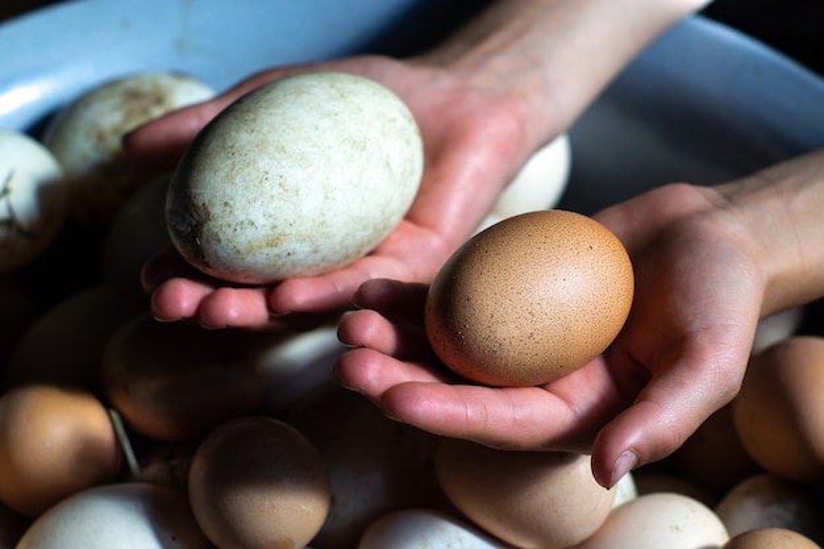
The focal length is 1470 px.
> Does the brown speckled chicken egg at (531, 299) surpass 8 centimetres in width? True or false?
false
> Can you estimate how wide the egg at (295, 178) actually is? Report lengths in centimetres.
5.6 centimetres
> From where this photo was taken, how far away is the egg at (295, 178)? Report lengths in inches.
16.5 inches
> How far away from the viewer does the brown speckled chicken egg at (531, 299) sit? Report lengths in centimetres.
38.3 centimetres
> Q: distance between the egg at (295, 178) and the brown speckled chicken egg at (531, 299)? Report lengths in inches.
3.2 inches
